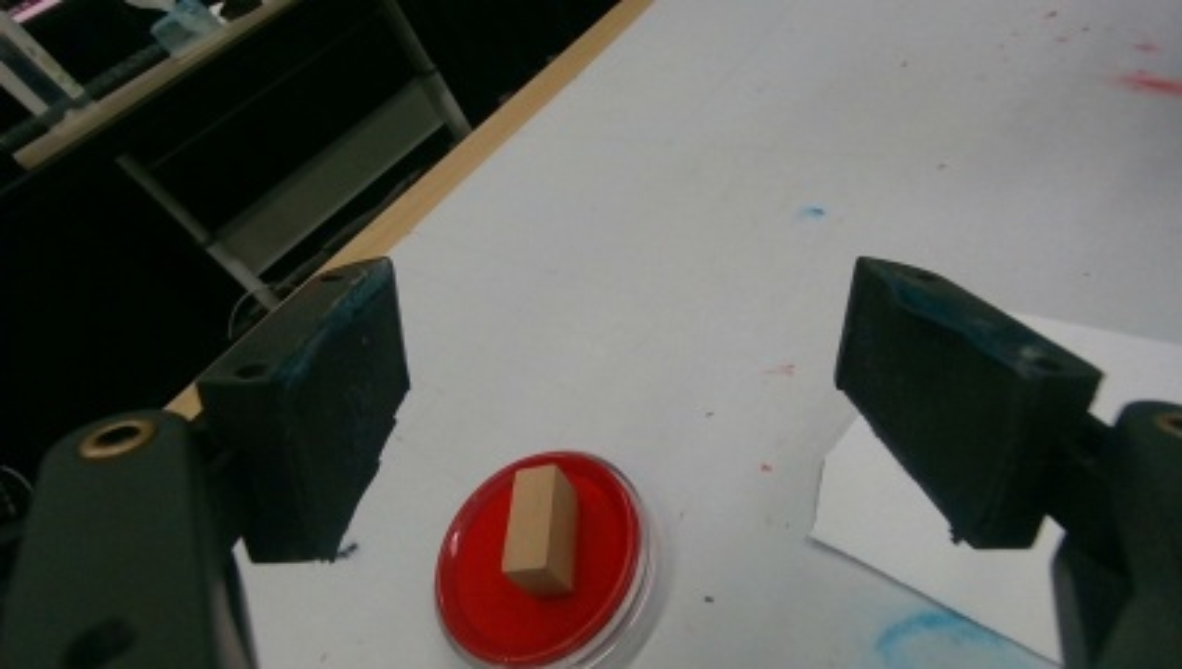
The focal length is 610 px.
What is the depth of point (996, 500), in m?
0.08
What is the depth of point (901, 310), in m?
0.09
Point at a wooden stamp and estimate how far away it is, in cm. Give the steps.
Pixel: (539, 531)
Edges: (539, 466), (539, 595)
Span in the image = 595 - 466 = 129 px
Actual span ≈ 4.0 cm
Depth = focal length · actual span / span in the image = 610 · 4.0 / 129 = 18.9 cm
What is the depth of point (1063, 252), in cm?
22.4
